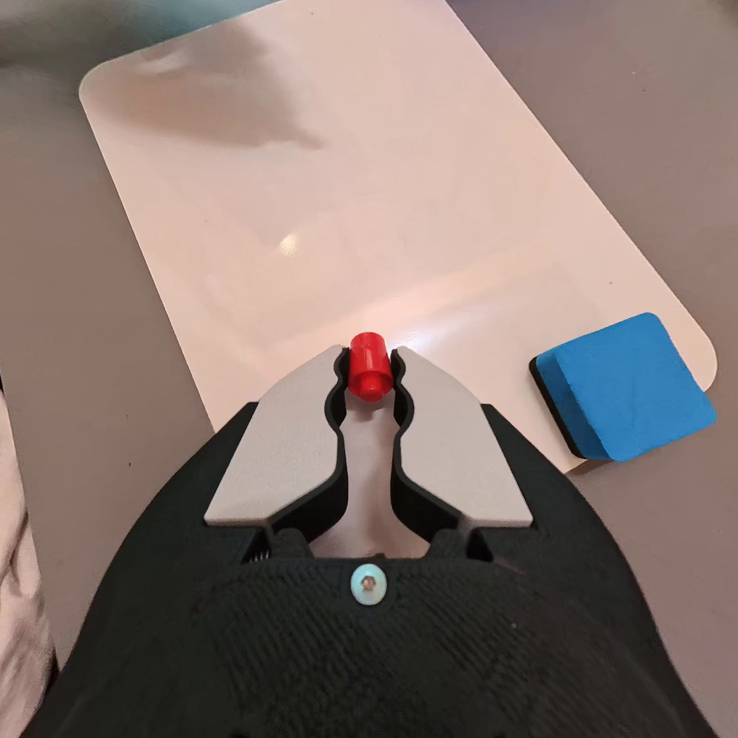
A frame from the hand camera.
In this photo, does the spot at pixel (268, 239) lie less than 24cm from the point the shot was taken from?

Yes.

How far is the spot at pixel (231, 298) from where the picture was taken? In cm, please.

15.6

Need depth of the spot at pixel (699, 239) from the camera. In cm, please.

16.6

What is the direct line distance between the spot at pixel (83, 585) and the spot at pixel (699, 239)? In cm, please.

33.8

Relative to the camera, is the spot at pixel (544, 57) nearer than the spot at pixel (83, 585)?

No.

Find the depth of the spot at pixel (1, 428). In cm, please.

18.5

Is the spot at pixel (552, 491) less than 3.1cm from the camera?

No.

